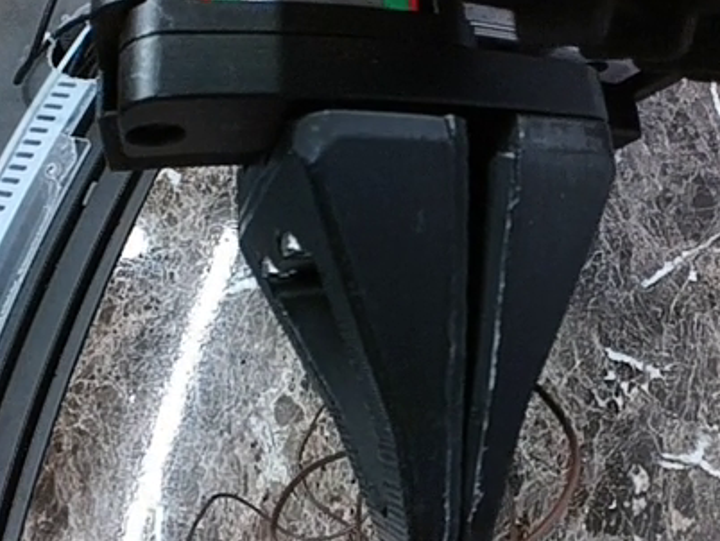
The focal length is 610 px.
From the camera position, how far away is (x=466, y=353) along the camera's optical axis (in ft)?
0.303

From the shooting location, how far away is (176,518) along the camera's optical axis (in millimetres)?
293

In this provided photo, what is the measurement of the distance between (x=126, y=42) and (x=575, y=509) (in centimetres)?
31.4

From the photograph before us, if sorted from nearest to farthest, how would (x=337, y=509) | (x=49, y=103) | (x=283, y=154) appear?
(x=283, y=154) → (x=337, y=509) → (x=49, y=103)

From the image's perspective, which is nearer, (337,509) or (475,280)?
(475,280)

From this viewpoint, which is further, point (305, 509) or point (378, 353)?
point (305, 509)

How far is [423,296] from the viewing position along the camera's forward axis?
81mm

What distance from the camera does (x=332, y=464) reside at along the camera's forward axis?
12.15 inches

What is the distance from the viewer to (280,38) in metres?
0.072

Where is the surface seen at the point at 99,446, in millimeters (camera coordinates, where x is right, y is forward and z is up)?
(-145, 308, -94)

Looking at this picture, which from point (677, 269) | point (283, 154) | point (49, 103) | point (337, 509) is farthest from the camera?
point (49, 103)

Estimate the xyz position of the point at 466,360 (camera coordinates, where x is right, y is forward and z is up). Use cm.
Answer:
(1.6, 9.3, -1.4)

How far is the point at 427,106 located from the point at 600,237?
0.330 metres

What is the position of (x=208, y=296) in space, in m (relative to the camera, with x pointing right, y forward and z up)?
(-0.088, 0.349, -0.014)

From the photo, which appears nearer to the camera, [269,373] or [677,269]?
[269,373]

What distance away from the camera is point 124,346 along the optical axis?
33.4cm

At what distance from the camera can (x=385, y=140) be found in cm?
7.5

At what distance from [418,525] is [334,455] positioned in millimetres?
225

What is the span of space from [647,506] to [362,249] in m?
0.304

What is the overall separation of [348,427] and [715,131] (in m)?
0.446

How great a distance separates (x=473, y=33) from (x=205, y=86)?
3.8 centimetres

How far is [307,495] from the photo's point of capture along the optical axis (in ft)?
0.989

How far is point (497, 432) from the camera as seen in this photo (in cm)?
9.1
